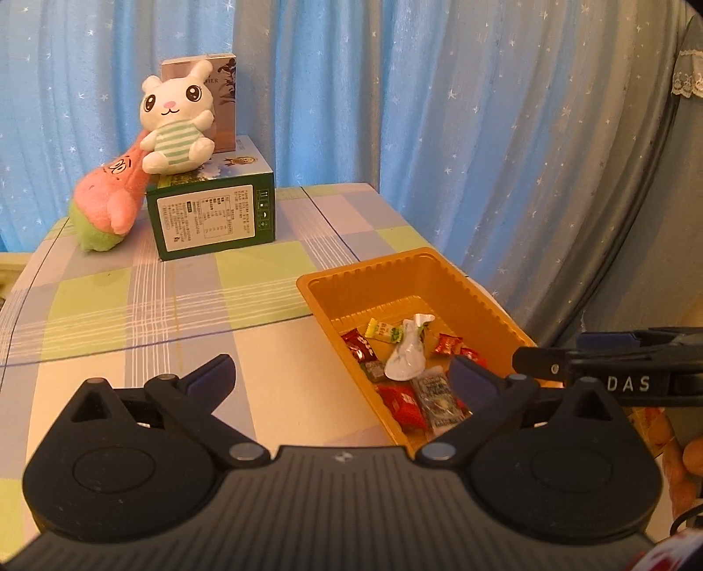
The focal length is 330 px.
> The spot at (352, 119) or the pink plush at (107, 202): which one is farther away from the camera?
The spot at (352, 119)
> The spot at (209, 223) — depth?
Roughly 48 cm
> Estimate the distance between the camera and the table at (132, 308).
Roughly 40 cm
> i need the depth for the green box at (213, 218)
Roughly 48 cm
> Measure the green box at (213, 218) to the taller carton at (222, 83), straight line.
Roughly 25 cm
> Depth to the plush rabbit at (177, 126), please.
Roughly 41 cm
